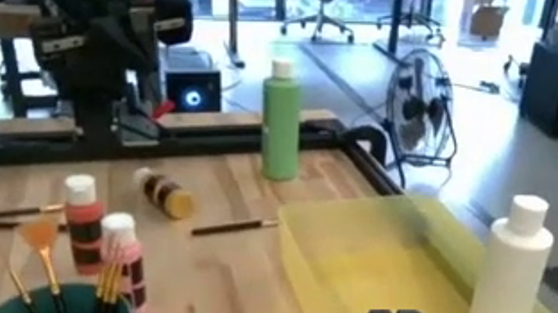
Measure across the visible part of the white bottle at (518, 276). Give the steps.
Physical span: about 4.6 cm
Edge pixels: (482, 266), (539, 282)
Span in the image = sqrt((539 - 482)^2 + (282 - 266)^2) = 59 px
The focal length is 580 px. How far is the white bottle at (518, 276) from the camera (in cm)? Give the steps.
Depth = focal length * physical span / span in the image = 580 * 4.6 / 59 = 45.2 cm
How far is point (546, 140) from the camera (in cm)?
349.0
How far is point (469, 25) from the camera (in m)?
5.215
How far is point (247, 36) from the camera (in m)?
4.759
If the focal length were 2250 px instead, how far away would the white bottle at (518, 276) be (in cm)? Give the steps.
Depth = focal length * physical span / span in the image = 2250 * 4.6 / 59 = 175.4 cm
